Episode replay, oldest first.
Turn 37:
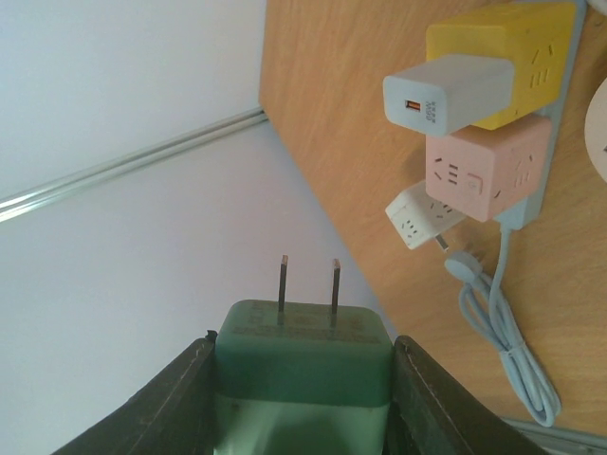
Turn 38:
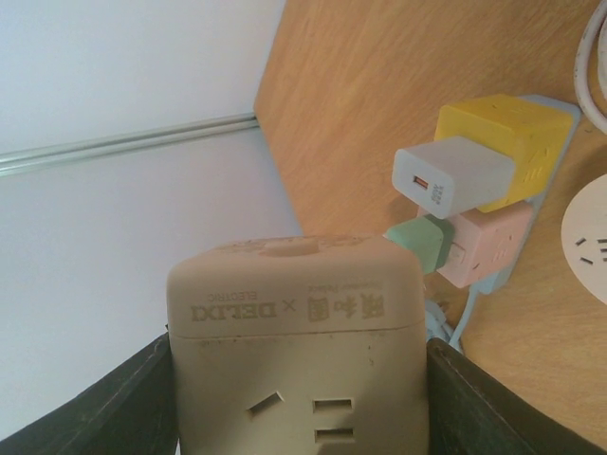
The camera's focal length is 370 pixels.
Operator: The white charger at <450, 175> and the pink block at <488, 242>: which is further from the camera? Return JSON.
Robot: {"answer": "pink block"}
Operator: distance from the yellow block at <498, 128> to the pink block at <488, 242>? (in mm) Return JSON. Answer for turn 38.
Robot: {"answer_mm": 85}
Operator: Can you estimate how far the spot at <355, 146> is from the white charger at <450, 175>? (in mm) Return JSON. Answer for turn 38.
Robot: {"answer_mm": 320}
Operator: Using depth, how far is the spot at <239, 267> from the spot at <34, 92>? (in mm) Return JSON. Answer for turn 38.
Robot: {"answer_mm": 641}
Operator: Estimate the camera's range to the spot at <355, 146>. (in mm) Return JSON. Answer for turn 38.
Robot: {"answer_mm": 510}
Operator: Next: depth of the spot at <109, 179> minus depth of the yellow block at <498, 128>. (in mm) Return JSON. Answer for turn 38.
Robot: {"answer_mm": 509}
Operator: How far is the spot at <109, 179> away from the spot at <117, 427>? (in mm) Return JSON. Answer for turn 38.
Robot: {"answer_mm": 763}
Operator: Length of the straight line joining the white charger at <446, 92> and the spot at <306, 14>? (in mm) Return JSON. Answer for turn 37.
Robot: {"answer_mm": 395}
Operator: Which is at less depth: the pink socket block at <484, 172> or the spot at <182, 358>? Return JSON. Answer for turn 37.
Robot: {"answer": "spot at <182, 358>"}
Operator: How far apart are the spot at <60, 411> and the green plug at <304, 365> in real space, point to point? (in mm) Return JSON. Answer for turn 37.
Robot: {"answer_mm": 707}
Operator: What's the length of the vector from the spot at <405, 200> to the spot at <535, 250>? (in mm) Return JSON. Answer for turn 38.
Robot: {"answer_mm": 162}
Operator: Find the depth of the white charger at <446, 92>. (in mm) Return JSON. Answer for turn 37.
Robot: {"answer_mm": 185}
